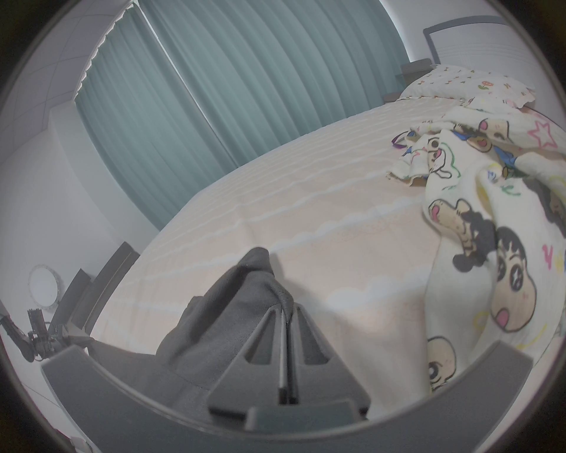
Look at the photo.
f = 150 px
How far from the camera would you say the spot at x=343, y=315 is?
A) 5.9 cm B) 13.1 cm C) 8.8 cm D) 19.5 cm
C
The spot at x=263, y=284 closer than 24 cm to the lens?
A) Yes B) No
A
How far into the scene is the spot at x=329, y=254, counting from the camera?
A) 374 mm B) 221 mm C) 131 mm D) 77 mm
C
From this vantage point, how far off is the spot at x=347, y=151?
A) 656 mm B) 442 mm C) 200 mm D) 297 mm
D
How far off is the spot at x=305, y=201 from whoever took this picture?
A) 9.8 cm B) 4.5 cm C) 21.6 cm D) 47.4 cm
C
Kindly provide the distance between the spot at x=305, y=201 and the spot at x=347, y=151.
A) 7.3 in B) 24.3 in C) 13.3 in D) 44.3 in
A
